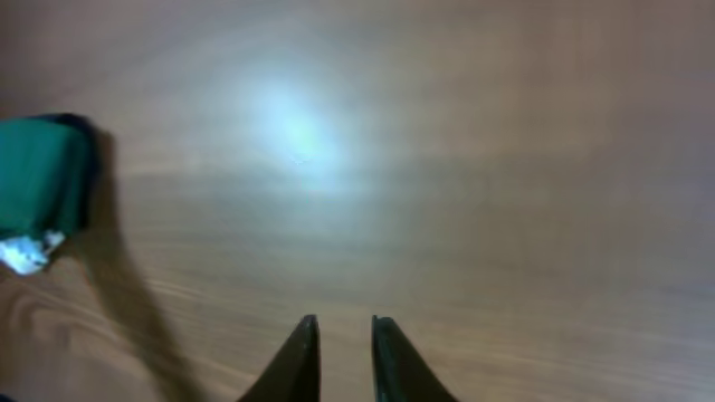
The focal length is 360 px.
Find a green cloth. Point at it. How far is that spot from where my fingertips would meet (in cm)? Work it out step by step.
Where the fingertips would meet: at (353, 333), depth: about 9.5 cm
Green cloth: at (43, 145), depth: about 44.6 cm
Forward = object depth - fingertip depth = 44.6 - 9.5 = 35.1 cm
Right of the fingertips: about -38.6 cm
Down from the fingertips: about -10.2 cm
Straight-line distance = sqrt(forward^2 + right^2 + down^2) = sqrt(35.1^2 + (-38.6)^2 + (-10.2)^2) = 53.2 cm
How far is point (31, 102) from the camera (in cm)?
58.5
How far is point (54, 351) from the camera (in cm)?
58.5
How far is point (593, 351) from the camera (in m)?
0.24
